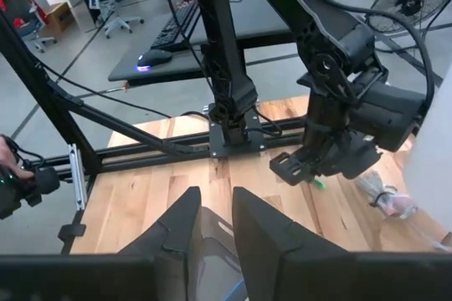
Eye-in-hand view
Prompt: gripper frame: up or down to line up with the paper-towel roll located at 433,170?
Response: Down.

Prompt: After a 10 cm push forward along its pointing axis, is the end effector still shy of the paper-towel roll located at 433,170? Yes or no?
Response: Yes.

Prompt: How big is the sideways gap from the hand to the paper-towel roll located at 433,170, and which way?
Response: Right 21.6 cm.

